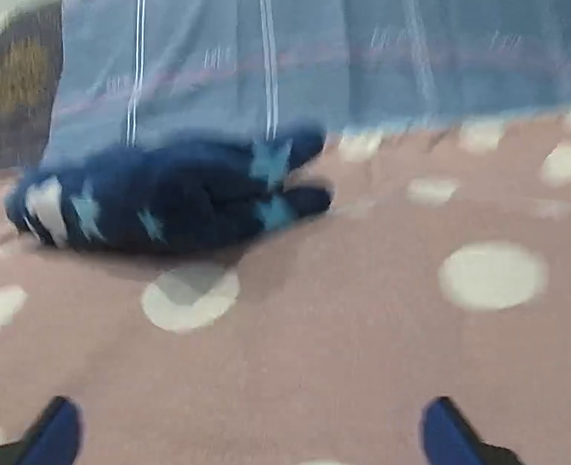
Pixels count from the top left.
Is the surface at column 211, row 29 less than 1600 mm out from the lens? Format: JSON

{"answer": true}

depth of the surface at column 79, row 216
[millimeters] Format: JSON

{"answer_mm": 393}

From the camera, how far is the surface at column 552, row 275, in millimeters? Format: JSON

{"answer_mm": 254}

